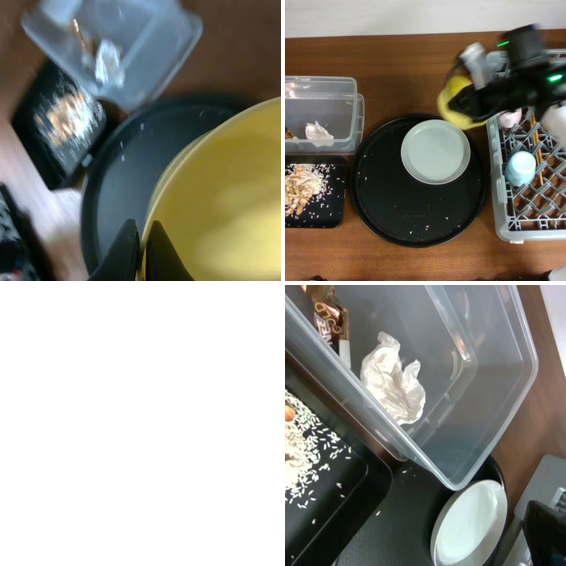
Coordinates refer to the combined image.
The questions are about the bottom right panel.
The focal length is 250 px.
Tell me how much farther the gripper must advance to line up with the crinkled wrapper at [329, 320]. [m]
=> 0.162
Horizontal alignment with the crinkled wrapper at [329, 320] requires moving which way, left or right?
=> left
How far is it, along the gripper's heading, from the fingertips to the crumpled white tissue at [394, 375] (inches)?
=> 7.0
